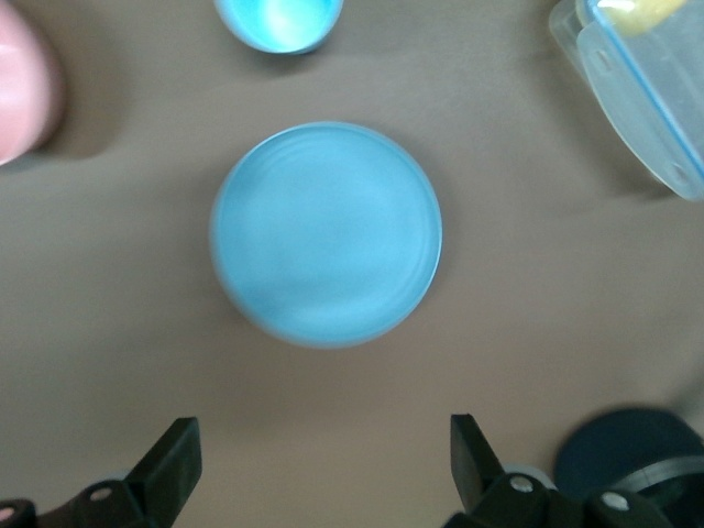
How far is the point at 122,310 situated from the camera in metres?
0.416

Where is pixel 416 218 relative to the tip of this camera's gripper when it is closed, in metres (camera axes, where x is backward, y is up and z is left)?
(-0.217, 0.102, -0.066)

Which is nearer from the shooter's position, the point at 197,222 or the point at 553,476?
the point at 197,222

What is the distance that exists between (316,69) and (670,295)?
0.397 metres

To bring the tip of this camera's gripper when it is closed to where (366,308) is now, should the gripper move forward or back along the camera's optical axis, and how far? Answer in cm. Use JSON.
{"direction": "forward", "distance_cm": 24.4}

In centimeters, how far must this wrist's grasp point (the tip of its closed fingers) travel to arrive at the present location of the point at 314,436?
32.6

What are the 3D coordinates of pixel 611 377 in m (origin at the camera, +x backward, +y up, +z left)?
(-0.443, -0.118, -0.269)

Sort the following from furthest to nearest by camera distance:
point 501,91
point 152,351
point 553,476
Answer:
1. point 553,476
2. point 152,351
3. point 501,91

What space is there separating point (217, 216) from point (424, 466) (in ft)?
1.152

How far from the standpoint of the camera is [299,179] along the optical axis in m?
0.371

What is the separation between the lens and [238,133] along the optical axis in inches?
14.39

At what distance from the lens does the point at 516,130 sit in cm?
36.6

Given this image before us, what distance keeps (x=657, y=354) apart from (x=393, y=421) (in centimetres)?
28.2

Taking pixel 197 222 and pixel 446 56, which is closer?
pixel 446 56

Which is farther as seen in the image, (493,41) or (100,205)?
(100,205)

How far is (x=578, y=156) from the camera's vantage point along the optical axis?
0.373m

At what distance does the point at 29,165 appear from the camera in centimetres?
37.2

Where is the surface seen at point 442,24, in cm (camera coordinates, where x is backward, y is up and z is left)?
(-34.0, 19.4, -7.1)

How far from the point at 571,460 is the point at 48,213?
1.880ft

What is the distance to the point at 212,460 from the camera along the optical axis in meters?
0.472

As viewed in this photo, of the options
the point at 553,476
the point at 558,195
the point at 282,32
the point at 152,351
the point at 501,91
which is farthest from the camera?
the point at 553,476

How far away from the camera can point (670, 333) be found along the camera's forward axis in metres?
0.427

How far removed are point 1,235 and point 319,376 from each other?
328 mm

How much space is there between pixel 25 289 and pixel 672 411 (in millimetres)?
678

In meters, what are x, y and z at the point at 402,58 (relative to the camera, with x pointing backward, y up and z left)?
(-0.348, 0.170, -0.039)

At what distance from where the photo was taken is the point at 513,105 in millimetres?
359

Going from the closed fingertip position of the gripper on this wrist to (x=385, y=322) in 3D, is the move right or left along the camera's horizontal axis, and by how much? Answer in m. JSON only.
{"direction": "right", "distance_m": 0.040}
